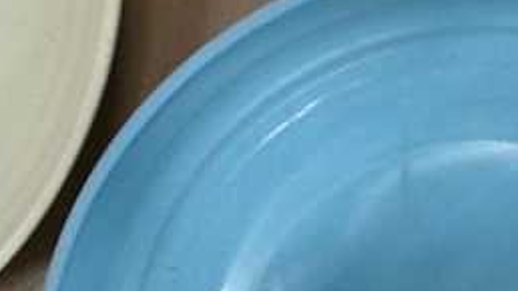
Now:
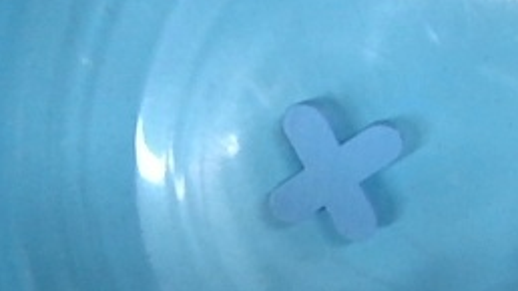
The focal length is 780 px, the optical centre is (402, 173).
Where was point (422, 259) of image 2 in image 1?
out of view
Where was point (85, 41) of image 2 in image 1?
out of view
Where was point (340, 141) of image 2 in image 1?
out of view
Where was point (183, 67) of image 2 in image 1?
out of view
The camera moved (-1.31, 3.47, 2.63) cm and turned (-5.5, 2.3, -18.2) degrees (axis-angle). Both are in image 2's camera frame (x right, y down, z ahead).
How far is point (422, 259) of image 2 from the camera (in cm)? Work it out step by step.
In image 1: out of view, so can't triangulate
Estimated depth ≈ 16.4 cm
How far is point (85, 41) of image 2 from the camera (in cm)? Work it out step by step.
In image 1: out of view, so can't triangulate
Estimated depth ≈ 15.5 cm
